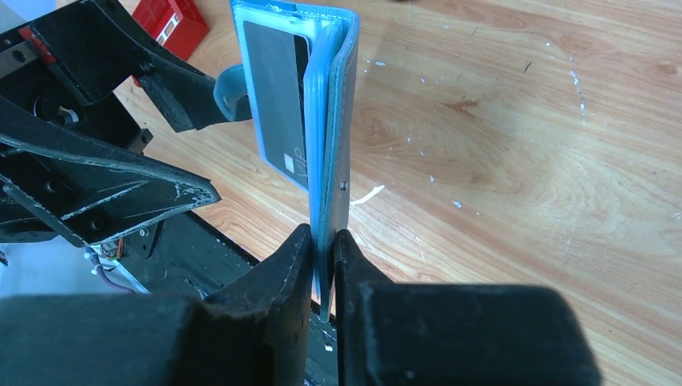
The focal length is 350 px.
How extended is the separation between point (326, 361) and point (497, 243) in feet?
0.61

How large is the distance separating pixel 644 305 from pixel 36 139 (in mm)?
337

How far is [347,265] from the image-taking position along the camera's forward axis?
98 millimetres

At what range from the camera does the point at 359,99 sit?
0.28 m

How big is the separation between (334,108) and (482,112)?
183 mm

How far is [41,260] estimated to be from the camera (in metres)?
0.56

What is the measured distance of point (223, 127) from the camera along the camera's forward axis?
357 mm

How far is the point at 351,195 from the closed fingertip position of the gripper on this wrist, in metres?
0.14

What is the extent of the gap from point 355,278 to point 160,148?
1.275 ft

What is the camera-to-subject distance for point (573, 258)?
22.2 cm

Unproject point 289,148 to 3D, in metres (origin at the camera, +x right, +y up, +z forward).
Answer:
(-0.027, 0.024, 0.195)

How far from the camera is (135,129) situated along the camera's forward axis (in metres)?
0.26

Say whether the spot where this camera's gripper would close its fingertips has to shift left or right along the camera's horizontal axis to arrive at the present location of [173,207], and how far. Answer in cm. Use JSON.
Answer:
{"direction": "left", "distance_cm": 8.4}

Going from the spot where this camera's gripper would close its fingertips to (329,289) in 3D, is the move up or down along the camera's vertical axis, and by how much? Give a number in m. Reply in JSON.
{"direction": "down", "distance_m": 0.020}

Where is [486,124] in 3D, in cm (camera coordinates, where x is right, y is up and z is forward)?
(10.4, 4.7, 24.1)

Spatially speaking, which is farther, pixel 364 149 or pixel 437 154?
pixel 364 149

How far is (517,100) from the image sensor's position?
0.760 ft

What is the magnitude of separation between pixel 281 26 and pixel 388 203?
0.540ft

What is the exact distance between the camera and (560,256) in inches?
8.84

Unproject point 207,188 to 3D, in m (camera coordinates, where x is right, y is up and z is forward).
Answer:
(-0.068, 0.001, 0.181)

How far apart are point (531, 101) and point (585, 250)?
102 millimetres

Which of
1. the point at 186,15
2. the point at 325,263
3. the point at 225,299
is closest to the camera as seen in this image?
the point at 225,299

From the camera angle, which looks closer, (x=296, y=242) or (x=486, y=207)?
(x=296, y=242)

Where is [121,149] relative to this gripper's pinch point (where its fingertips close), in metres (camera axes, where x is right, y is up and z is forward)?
(-0.102, 0.039, 0.022)

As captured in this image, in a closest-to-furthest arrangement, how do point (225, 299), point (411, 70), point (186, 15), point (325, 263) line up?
1. point (225, 299)
2. point (325, 263)
3. point (411, 70)
4. point (186, 15)

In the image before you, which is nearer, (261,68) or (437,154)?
(261,68)

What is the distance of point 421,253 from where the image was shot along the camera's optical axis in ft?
0.88
